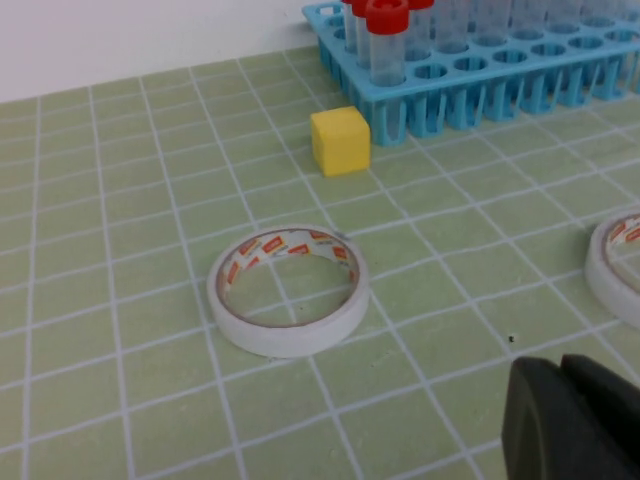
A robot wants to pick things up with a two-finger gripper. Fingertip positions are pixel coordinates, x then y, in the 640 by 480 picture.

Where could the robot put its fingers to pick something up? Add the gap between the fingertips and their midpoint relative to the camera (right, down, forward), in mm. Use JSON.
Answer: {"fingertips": [[191, 307], [247, 298]], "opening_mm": 32, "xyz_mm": [-58, 32, 346]}

